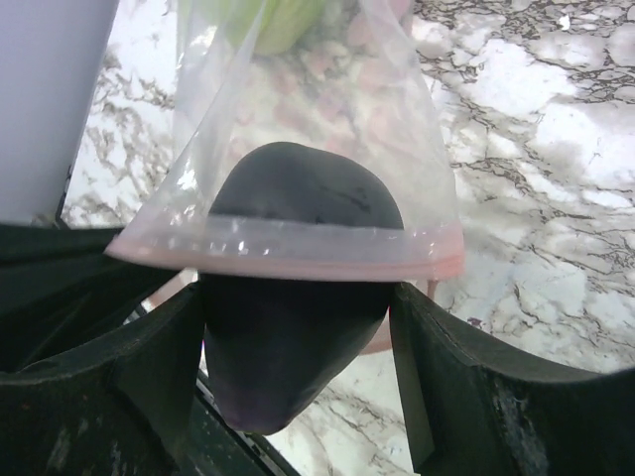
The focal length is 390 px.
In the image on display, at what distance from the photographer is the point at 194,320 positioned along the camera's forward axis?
0.118m

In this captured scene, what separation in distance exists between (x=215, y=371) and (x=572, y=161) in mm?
233

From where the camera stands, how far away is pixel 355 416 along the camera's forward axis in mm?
316

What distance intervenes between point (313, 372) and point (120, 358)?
70mm

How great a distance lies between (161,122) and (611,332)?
0.440m

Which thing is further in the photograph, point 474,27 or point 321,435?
point 321,435

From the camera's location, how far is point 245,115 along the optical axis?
35.8 cm

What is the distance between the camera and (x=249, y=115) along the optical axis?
35.6 cm

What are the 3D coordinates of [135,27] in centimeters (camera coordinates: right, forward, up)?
(-21.3, 44.1, 24.5)

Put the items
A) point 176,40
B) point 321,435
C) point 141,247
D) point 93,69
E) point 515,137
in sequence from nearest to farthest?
point 141,247 → point 515,137 → point 321,435 → point 176,40 → point 93,69

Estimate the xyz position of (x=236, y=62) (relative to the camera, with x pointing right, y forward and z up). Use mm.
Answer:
(-77, 355, 163)

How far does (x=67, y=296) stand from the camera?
0.114 m

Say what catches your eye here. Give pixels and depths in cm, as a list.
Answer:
- zipper [297,251]: 11.4 cm
- eggplant [303,192]: 12.0 cm
- zip-top bag [407,139]: 28.4 cm

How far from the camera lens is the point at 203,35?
1.236ft

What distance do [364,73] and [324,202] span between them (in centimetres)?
21.6

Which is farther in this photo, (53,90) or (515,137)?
(53,90)

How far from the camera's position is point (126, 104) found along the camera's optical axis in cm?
45.6

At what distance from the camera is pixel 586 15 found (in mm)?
227
